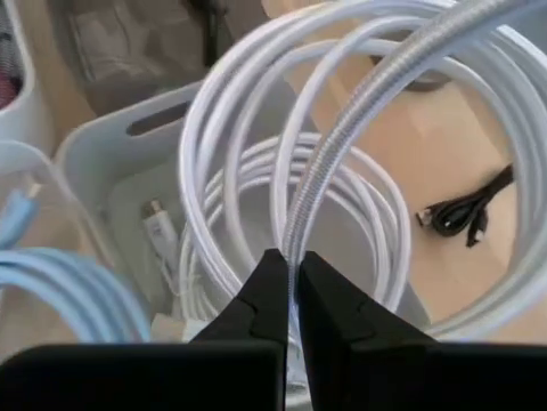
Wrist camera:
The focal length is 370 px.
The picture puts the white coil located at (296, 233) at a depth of 10.1cm.
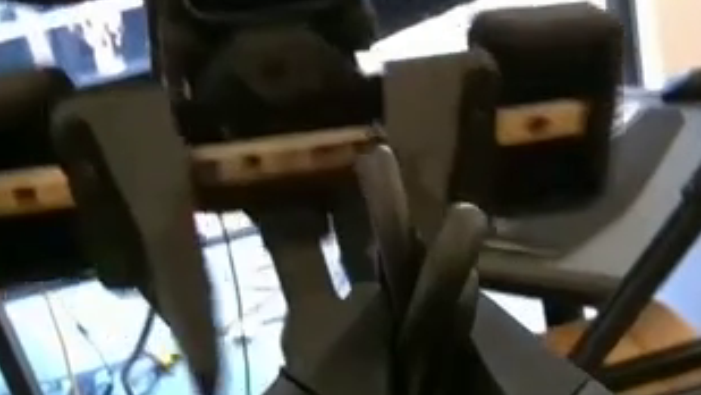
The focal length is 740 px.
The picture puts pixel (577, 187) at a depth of 21.3cm.
